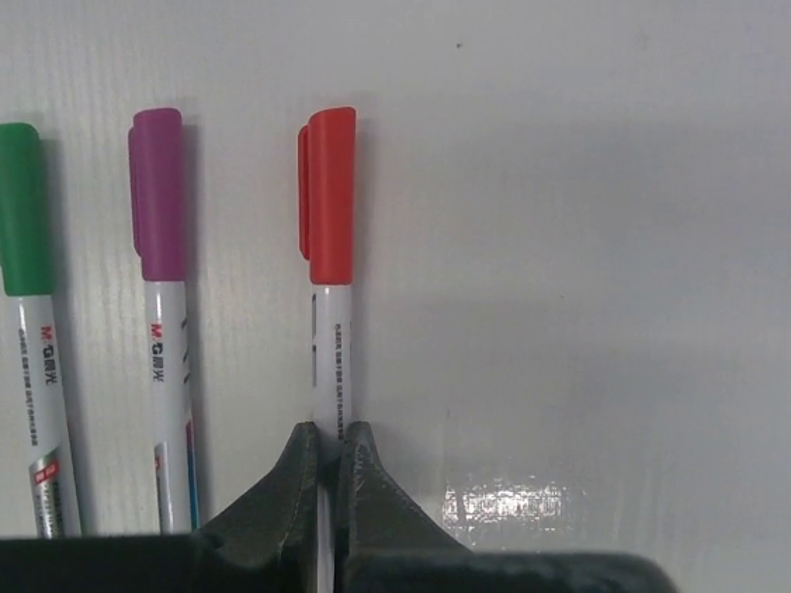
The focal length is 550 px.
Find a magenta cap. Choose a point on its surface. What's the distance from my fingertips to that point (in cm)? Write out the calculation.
Where the fingertips would meet: pixel (336, 434), depth ≈ 14.8 cm
Magenta cap: pixel (155, 134), depth ≈ 13.2 cm
Ahead = object depth − fingertip depth = 13.2 − 14.8 = -1.6 cm
Right of the fingertips ≈ -4.3 cm
Down from the fingertips ≈ -7.5 cm
Straight-line distance = √(ahead² + right² + down²) = √((-1.6)² + (-4.3)² + (-7.5)²) = 8.8 cm
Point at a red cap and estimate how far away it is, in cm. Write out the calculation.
Location: (326, 141)
Edge pixels: (323, 284), (327, 110)
Apparent size = √((327 − 323)² + (284 − 110)²) = 174 px
Physical size ≈ 4.0 cm
Distance = focal length × physical size ÷ apparent size = 550 × 4.0 ÷ 174 = 12.6 cm
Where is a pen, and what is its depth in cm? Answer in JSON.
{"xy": [14, 160], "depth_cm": 13.1}
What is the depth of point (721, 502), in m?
0.158
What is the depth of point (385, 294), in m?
0.148
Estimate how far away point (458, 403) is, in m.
0.152
